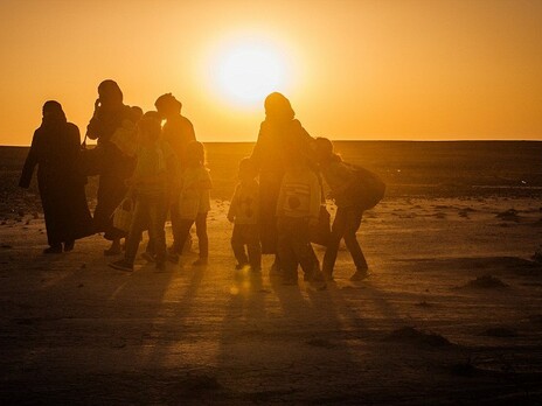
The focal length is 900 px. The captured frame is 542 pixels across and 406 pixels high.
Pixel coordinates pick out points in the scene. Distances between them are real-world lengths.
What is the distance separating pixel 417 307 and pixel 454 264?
4.20 m

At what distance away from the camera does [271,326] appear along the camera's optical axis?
831cm

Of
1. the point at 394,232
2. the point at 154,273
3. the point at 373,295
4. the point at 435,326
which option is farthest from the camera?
the point at 394,232

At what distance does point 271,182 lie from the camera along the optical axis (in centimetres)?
1163

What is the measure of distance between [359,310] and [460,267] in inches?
173

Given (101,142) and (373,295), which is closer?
(373,295)

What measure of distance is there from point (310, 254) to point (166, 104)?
13.1ft

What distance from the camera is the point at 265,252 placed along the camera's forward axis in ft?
38.9

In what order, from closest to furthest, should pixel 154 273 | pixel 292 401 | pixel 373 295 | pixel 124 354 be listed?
1. pixel 292 401
2. pixel 124 354
3. pixel 373 295
4. pixel 154 273

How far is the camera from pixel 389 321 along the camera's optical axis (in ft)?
28.2

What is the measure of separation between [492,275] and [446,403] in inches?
260

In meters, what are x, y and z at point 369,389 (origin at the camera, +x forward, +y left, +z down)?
(6.09, -0.67, 1.26)

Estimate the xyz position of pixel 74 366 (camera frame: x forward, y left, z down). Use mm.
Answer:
(6632, 1461, 1218)

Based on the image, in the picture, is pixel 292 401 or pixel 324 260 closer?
pixel 292 401

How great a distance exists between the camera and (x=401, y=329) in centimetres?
788

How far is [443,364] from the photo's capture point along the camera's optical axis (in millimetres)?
6770

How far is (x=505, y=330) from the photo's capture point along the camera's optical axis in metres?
7.96

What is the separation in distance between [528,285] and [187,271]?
452 centimetres

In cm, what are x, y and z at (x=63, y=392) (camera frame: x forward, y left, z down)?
(593, 138, 126)

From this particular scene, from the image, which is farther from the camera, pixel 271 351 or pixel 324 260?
pixel 324 260

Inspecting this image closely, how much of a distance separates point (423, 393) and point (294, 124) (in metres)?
5.96

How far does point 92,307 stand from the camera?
363 inches

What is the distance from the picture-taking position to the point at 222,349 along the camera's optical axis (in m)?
7.28
